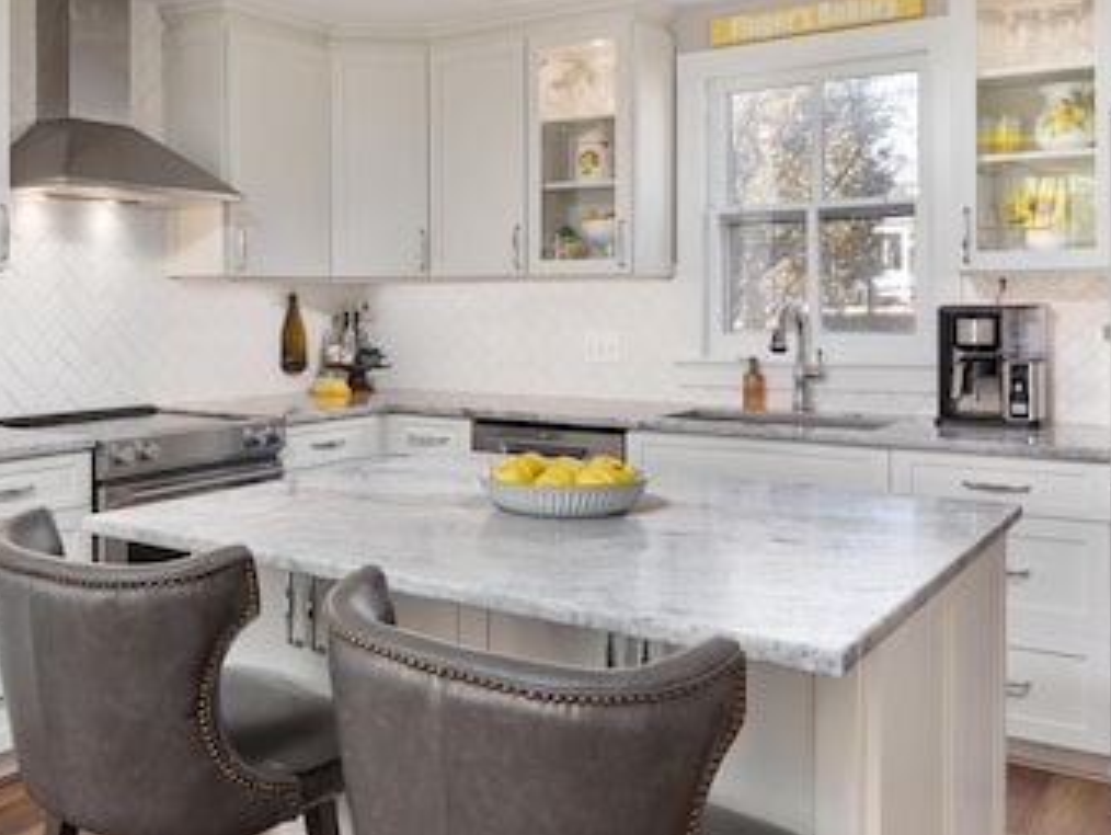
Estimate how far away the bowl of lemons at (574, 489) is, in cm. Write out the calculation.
Edge pixels: (482, 484), (646, 486)
True size ≈ 31.4 cm
Size in the image = √((646 - 482)² + (486 - 484)²) = 164 px
Focal length ≈ 1160 px
Distance = focal length × true size / size in the image = 1160 × 31.4 / 164 = 222.1 cm
